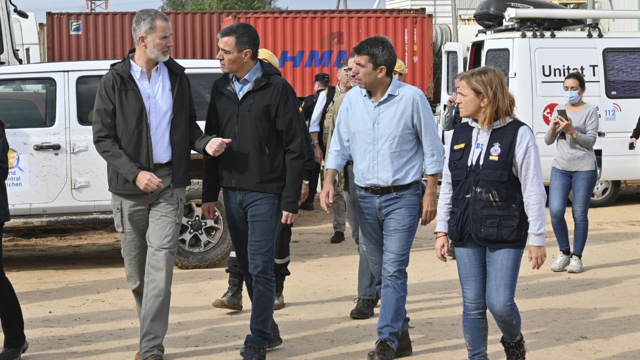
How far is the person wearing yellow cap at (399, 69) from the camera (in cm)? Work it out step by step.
Opposite edges: (402, 61), (397, 79)
Real size ≈ 16.6 cm
Size in the image = √((402 - 397)² + (79 - 61)²) = 19 px
Focal length ≈ 810 px
Distance from the camera = focal length × real size / size in the image = 810 × 16.6 / 19 = 707.7 cm
